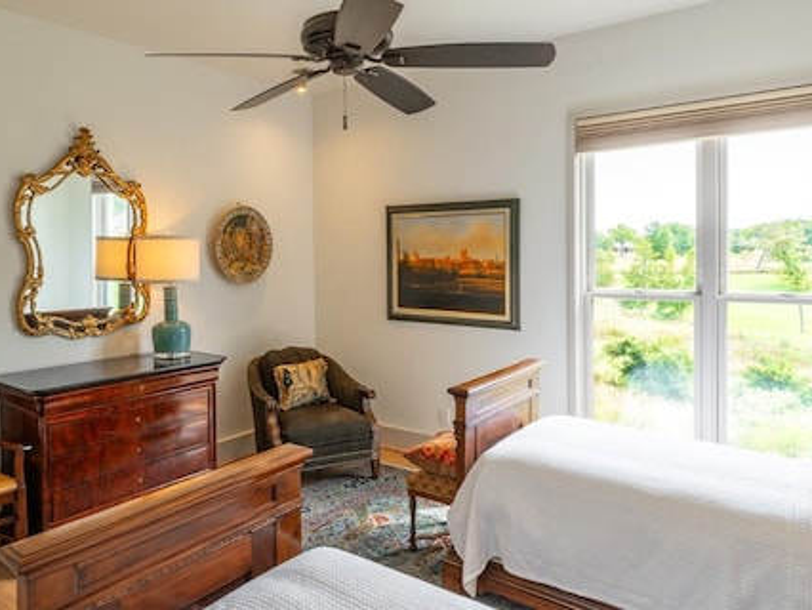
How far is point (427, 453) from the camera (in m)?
3.232
